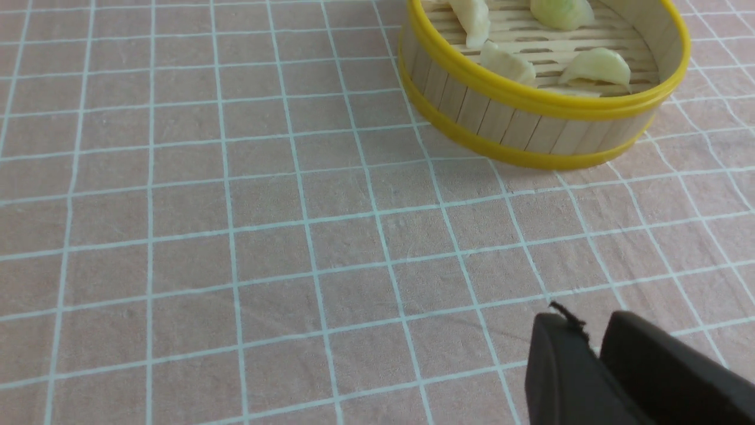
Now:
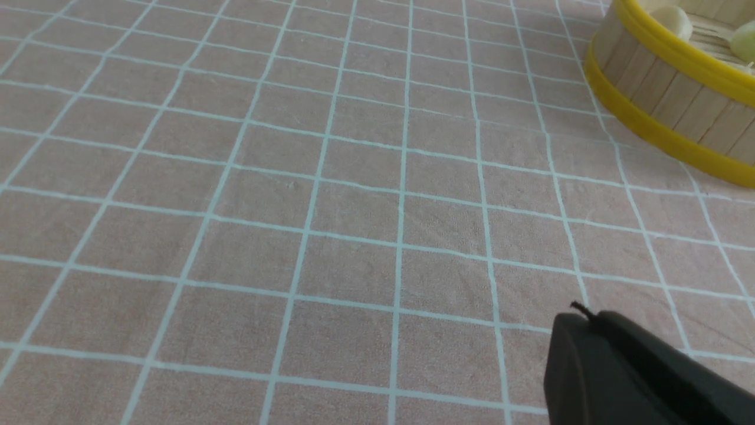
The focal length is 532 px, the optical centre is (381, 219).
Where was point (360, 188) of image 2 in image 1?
[194, 293]
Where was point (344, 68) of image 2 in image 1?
[155, 145]
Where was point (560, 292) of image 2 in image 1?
[388, 345]
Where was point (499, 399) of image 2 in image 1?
out of view
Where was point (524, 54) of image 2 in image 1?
[338, 67]
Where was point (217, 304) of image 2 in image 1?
out of view
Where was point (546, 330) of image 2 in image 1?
[378, 390]
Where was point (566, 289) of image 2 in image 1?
[393, 339]
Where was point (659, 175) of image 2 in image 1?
[469, 183]
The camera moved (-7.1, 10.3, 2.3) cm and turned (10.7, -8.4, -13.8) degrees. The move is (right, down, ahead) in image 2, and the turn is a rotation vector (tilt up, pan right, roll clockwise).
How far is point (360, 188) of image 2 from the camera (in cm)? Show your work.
Match in image 1: (194, 293)
Lens distortion: small
With the camera's turn undone = (194, 293) rotated by (-10.7, 8.4, 13.8) degrees = (249, 354)
Disparity in y = 354 - 188 = 166 px
Pixels from centre = 354 - 219 = 135 px
Depth = (focal length * move down - pixels from centre * move ahead) / disparity = (532 * 10.3 - 135 * 2.3) / 166 = (5479.6 - 310.5) / 166 = 5169.1 / 166 = 31.1 cm
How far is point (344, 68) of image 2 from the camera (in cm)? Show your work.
Match in image 1: (155, 145)
Lens distortion: small
With the camera's turn undone = (155, 145) rotated by (-10.7, 8.4, 13.8) degrees = (255, 206)
Disparity in y = 206 - 68 = 138 px
Pixels from centre = 206 - 219 = -13 px
Depth = (focal length * move down - pixels from centre * move ahead) / disparity = (532 * 10.3 - (-13) * 2.3) / 138 = (5479.6 - (-29.9)) / 138 = 5509.5 / 138 = 39.9 cm
